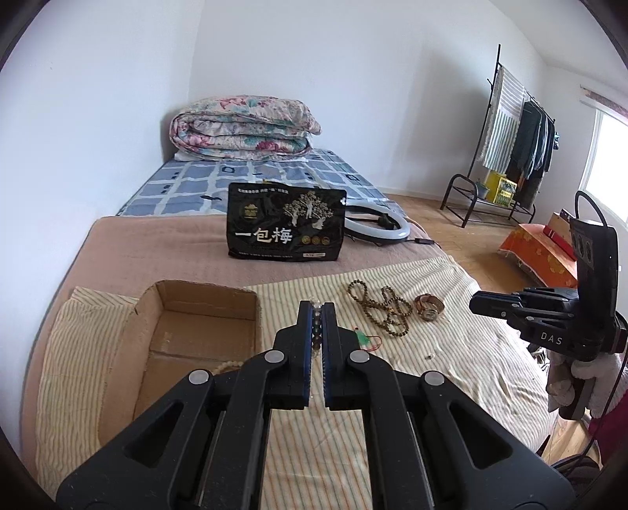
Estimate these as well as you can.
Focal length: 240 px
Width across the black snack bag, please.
around 15 centimetres
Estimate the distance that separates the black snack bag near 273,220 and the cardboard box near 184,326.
around 26 centimetres
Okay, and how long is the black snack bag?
around 23 centimetres
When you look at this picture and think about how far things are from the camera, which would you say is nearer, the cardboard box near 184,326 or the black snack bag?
the cardboard box
